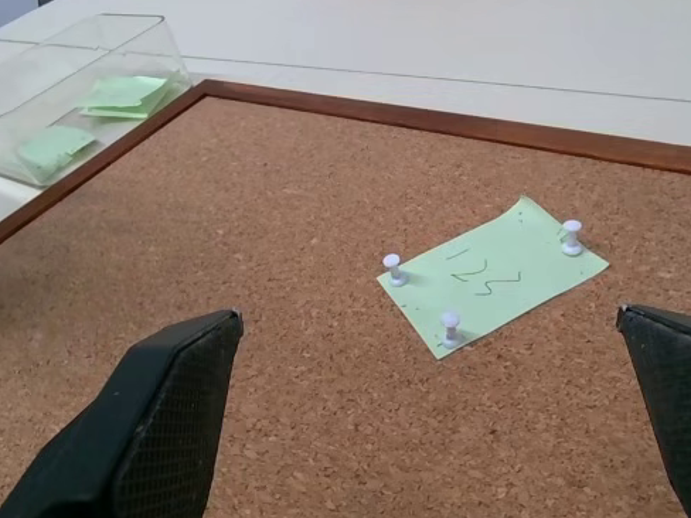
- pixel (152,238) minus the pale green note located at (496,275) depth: 0.074 metres
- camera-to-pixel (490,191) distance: 0.251 metres
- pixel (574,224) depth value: 0.206 metres
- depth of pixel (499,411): 0.171 metres
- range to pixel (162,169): 0.340 metres
